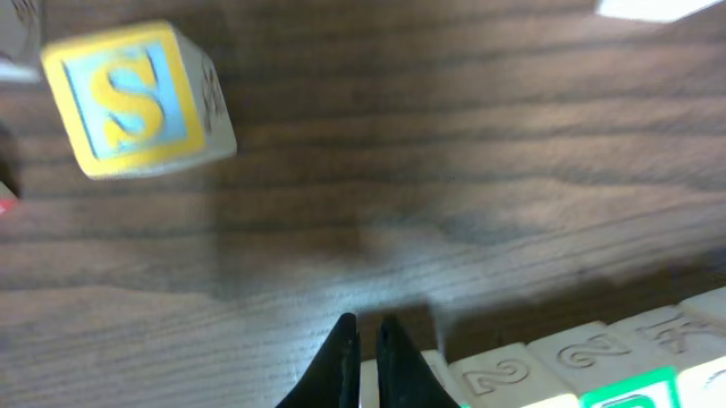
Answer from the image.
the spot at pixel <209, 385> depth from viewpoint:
12.4 cm
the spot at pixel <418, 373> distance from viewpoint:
6.7 cm
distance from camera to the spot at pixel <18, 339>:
11.7 cm
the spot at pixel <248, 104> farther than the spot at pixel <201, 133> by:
2.9 cm
